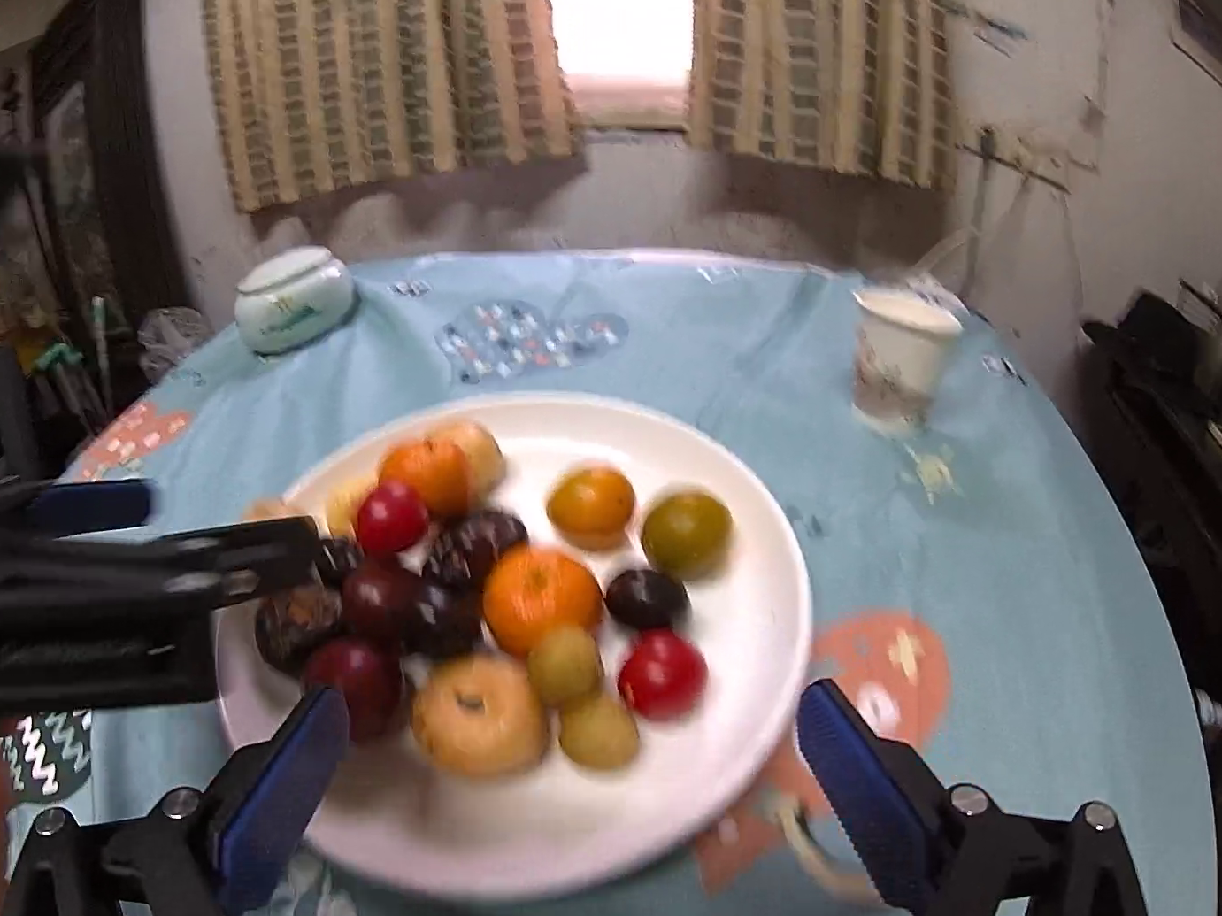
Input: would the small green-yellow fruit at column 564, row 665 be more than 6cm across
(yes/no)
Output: no
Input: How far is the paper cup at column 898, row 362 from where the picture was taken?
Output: 276mm
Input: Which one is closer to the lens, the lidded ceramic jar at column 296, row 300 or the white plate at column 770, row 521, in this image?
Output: the white plate
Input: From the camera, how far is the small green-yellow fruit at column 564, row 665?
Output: 173mm
